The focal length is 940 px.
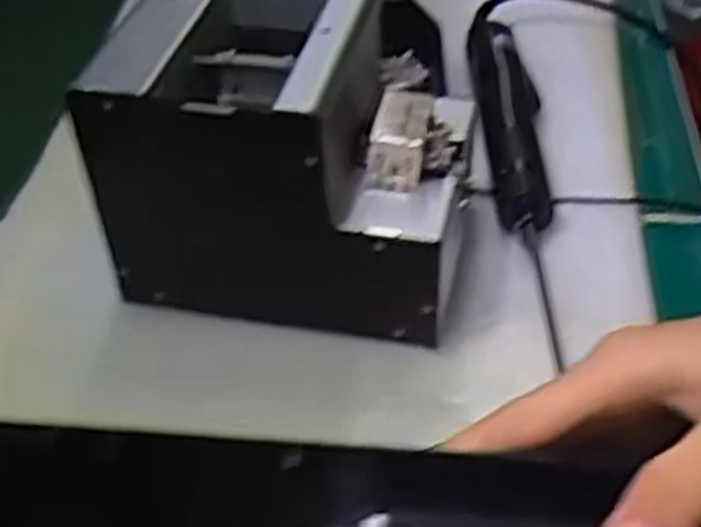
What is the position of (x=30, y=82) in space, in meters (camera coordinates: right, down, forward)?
(-0.372, -0.211, 1.087)

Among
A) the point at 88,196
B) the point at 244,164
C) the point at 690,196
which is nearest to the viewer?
the point at 244,164

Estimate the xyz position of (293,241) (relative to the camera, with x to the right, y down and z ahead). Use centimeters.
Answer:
(-2.9, -1.1, 47.4)

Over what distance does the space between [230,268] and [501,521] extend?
0.240m

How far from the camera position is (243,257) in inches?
19.32

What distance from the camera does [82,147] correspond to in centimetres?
45.1

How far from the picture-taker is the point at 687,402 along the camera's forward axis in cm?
28.2

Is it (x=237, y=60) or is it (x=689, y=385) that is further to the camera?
(x=237, y=60)

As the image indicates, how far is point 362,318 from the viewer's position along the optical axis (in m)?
0.511

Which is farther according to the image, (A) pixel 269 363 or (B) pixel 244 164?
(A) pixel 269 363

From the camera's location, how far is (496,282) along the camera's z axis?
1.760 feet

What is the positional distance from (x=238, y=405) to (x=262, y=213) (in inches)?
3.92

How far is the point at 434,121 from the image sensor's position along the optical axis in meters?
0.493

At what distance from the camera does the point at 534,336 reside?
50.2 centimetres

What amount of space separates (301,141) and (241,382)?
0.457 ft

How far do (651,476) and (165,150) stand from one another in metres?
0.268

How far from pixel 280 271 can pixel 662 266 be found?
21.6 cm

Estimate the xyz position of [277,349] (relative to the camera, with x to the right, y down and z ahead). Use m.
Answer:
(-0.039, 0.046, 0.496)

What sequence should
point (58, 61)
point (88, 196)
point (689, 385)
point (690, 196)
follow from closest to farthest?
point (689, 385)
point (88, 196)
point (690, 196)
point (58, 61)

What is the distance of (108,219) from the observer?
0.486 meters

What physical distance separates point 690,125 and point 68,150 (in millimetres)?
553

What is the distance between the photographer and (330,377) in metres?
0.482

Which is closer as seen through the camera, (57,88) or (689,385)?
(689,385)
